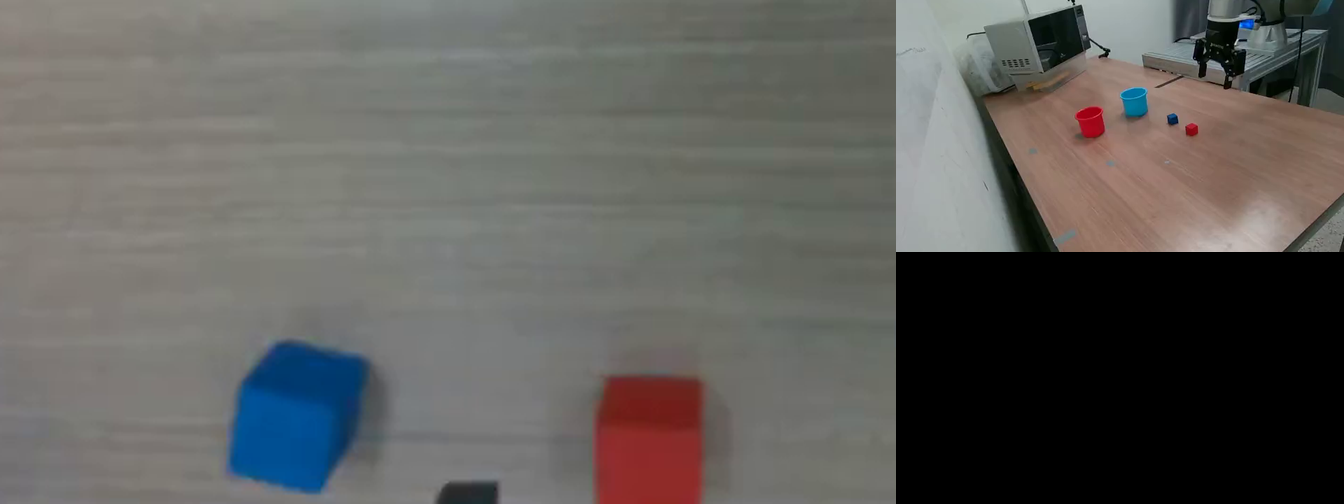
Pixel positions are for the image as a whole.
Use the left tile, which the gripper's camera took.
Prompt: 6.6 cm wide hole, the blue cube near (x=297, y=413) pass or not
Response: Yes.

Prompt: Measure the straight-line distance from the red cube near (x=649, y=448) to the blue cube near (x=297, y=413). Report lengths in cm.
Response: 8.8 cm.

